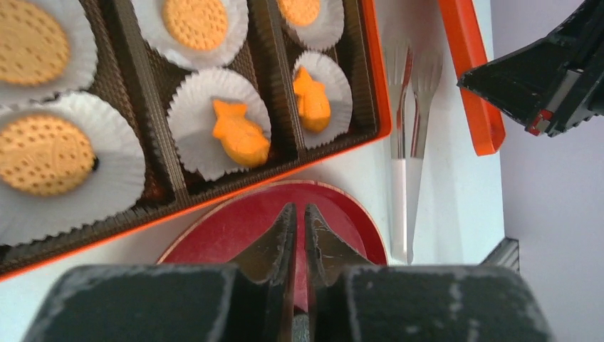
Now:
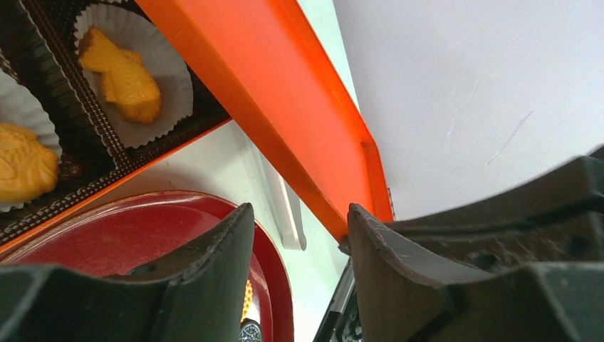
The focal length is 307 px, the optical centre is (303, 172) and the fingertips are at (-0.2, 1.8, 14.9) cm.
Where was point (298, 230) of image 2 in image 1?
[408, 245]
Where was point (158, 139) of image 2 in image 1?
[323, 145]
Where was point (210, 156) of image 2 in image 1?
[353, 166]
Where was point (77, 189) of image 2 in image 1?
[277, 167]
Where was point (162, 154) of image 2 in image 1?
[325, 156]
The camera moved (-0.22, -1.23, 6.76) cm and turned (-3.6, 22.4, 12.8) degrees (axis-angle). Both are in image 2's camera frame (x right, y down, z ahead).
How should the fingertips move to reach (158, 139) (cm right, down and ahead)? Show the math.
Same point in image 1: (323, 145)
Lens distortion: small
Corrected for the turn = (323, 145) rotated by (3.6, -22.4, -12.8) degrees = (190, 133)
Shift in x = 190 - 158 = 32 px
Pixels from centre = 190 - 303 = -113 px
Depth = (focal length * move right - pixels from centre * move ahead) / shift = (307 * (-0.22) - (-113) * 6.76) / 32 = (-67.54 - (-763.88)) / 32 = 696.34 / 32 = 21.8 cm
Right of the camera = (x - centre x) * depth / focal length = (158 - 303) * 21.8 / 307 = -10.3 cm
Down from the camera = (y - centre y) * depth / focal length = (139 - 172) * 21.8 / 307 = -2.3 cm
From the fingertips = (right, down, depth) - fingertips = (-10.3, -2.3, 21.8) - (-0.2, 1.8, 14.9) = (-10.1, -4.1, 6.9) cm
Between the fingers? no
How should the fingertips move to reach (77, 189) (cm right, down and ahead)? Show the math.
Same point in image 1: (277, 167)
Lens distortion: small
Corrected for the turn = (277, 167) rotated by (3.6, -22.4, -12.8) degrees = (143, 167)
Shift in x = 143 - 77 = 66 px
Pixels from centre = 143 - 303 = -160 px
Depth = (focal length * move right - pixels from centre * move ahead) / shift = (307 * (-0.22) - (-160) * 6.76) / 66 = (-67.54 - (-1081.6)) / 66 = 1014.06 / 66 = 15.4 cm
Right of the camera = (x - centre x) * depth / focal length = (77 - 303) * 15.4 / 307 = -11.3 cm
Down from the camera = (y - centre y) * depth / focal length = (189 - 172) * 15.4 / 307 = 0.9 cm
From the fingertips = (right, down, depth) - fingertips = (-11.3, 0.9, 15.4) - (-0.2, 1.8, 14.9) = (-11.1, -0.9, 0.5) cm
Between the fingers? no
